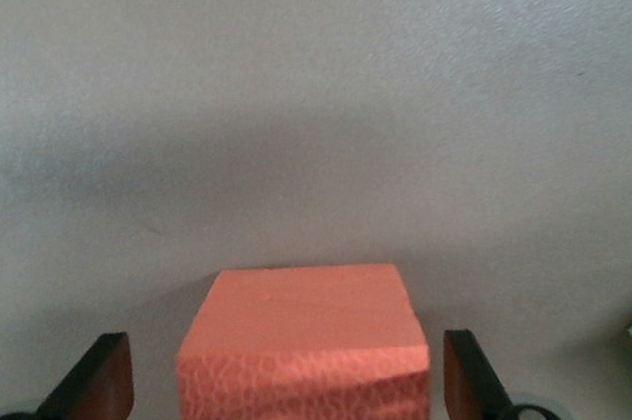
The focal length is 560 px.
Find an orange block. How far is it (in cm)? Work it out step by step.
Location: (303, 362)
Edges: (178, 377), (428, 371)
Size in the image = √((428 - 178)² + (377 - 371)²) = 250 px
Real size ≈ 5.7 cm
Distance = focal length · real size / size in the image = 560 · 5.7 / 250 = 12.8 cm
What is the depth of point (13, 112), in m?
0.18
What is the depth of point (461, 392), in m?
0.13
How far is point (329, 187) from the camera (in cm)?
18.4
